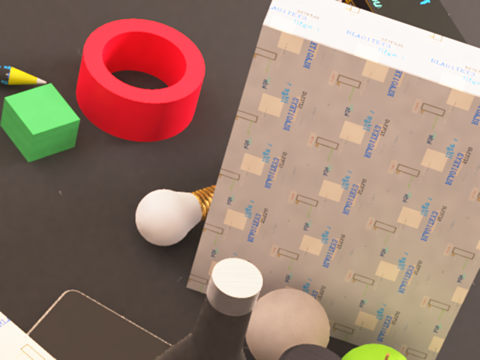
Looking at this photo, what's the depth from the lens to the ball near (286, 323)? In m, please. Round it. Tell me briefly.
1.3 metres from the camera.
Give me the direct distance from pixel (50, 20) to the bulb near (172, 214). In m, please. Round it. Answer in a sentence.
It's about 0.3 metres.
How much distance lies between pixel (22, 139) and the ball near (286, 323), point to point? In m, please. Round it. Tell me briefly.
About 0.3 metres.
